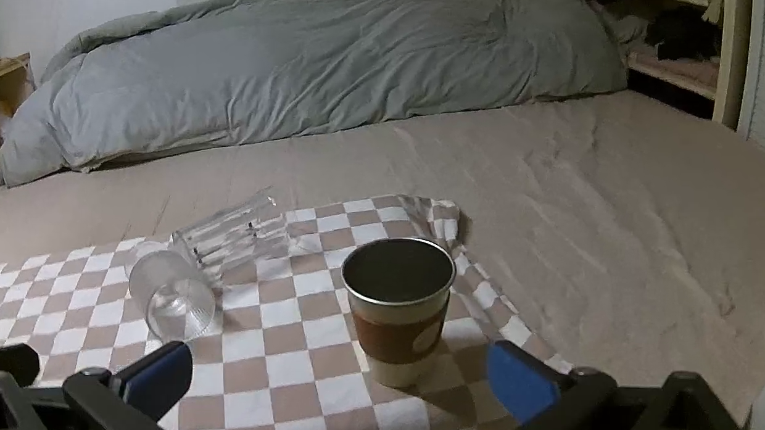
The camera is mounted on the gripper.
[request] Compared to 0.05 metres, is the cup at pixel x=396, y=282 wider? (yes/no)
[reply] yes
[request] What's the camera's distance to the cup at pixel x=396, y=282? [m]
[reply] 0.328 metres
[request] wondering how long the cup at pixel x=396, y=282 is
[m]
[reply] 0.110 metres
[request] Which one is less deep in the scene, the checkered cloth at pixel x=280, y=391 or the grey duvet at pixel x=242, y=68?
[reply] the checkered cloth
